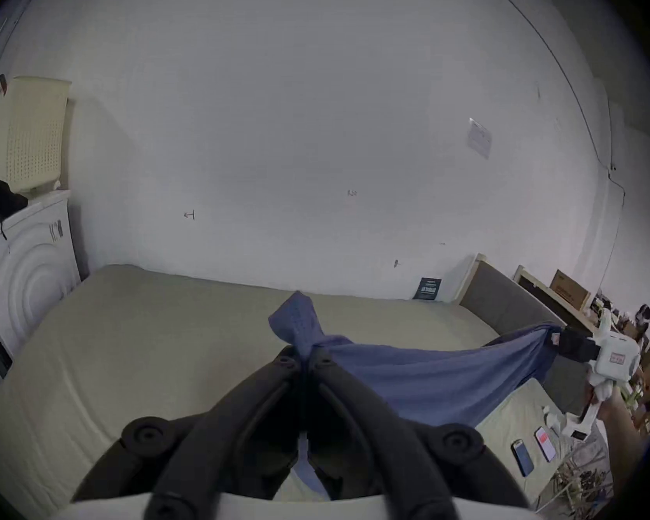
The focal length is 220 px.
Query: Range to the point at (360, 132)? [centimetres] No need to be exact.
Result: approximately 79 cm
Query: How far does the camera sit from the point at (419, 199)? [centimetres] No need to be exact.
Result: approximately 99 cm
Query: Give me the range from the camera to the point at (428, 240). [centimetres] No need to be exact.
Result: approximately 110 cm
Query: The point at (253, 327) — depth? [centimetres] No need to be exact.
Result: approximately 70 cm
Query: Is the distance from the camera to the point at (331, 67) greater than the distance to the point at (409, 302)? (Y/N)
Result: N
Query: Quick sanity check: the point at (215, 354) more than 23 cm out from the camera? (Y/N)
Result: Y
Query: Checking: how far is the point at (409, 302) from the point at (419, 199)? [centimetres] No need to be exact.
Result: approximately 56 cm
Query: Please give distance of the point at (360, 132) from the point at (253, 327). [centimetres] No need to be exact.
Result: approximately 84 cm
